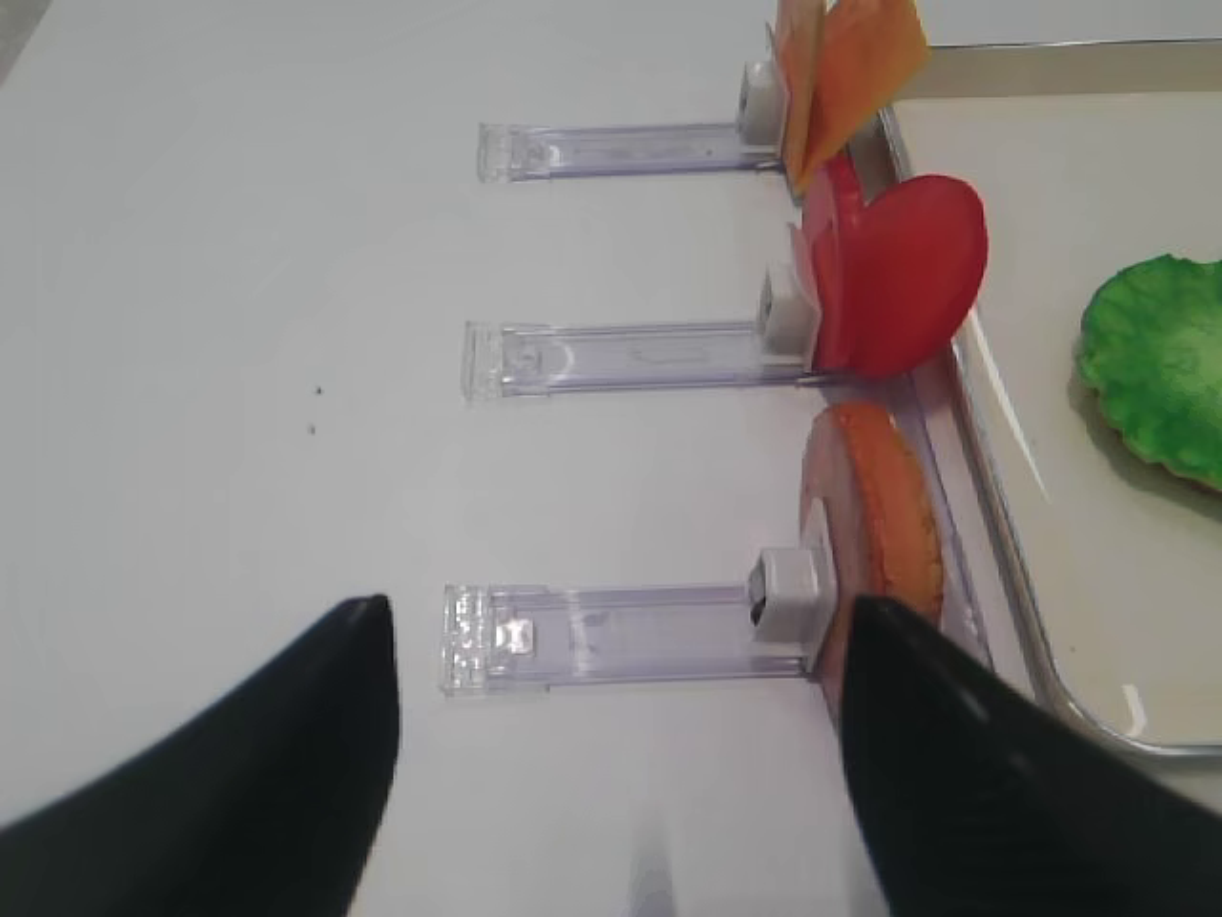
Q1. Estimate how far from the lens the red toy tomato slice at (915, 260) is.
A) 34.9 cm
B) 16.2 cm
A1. A

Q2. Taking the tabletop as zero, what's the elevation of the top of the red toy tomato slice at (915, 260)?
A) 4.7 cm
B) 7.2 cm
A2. B

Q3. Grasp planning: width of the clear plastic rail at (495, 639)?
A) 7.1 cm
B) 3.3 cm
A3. B

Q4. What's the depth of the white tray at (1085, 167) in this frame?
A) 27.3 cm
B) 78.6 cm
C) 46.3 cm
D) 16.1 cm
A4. C

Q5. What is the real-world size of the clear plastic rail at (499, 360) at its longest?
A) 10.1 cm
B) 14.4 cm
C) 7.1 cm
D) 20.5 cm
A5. B

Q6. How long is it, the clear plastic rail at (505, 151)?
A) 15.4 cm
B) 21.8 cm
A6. A

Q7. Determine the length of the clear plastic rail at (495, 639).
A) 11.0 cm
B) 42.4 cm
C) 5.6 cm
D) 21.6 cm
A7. A

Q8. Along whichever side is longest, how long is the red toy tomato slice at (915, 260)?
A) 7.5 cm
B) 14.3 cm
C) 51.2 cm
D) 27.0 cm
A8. A

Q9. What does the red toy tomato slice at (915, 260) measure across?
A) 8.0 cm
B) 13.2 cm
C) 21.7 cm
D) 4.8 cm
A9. D

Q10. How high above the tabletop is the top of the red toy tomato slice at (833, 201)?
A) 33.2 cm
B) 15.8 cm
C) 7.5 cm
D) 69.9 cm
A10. C

